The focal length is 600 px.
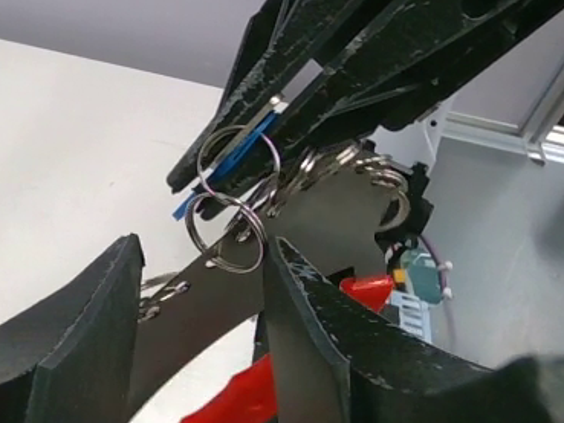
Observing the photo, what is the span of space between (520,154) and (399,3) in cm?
75.8

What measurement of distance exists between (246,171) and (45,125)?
60.0cm

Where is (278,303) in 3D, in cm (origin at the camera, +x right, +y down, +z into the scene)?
(-0.1, 1.8, 11.9)

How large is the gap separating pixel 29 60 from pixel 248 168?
712 millimetres

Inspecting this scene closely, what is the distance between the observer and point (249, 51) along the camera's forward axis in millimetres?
184

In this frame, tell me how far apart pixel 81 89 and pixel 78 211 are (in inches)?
8.26

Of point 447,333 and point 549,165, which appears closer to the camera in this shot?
point 447,333

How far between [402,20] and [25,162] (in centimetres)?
57.8

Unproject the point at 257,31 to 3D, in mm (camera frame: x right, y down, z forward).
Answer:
(-8, -57, 188)

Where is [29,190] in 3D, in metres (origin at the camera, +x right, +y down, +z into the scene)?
(-0.266, -0.022, 0.604)

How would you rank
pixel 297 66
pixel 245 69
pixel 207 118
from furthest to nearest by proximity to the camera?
pixel 207 118, pixel 245 69, pixel 297 66

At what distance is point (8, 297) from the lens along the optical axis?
20.36 inches

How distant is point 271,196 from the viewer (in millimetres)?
159

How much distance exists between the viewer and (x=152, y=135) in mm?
706

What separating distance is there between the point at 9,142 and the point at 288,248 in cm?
60.0

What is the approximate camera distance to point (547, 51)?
77.9cm

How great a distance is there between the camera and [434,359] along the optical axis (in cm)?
7.9

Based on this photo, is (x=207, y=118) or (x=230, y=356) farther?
(x=207, y=118)

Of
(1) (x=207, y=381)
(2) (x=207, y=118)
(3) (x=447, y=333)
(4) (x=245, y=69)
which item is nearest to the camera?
(4) (x=245, y=69)

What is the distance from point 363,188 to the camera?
0.569 feet

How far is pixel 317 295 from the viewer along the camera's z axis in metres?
0.10

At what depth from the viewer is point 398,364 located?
7.6 centimetres

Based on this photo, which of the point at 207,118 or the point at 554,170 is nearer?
the point at 207,118
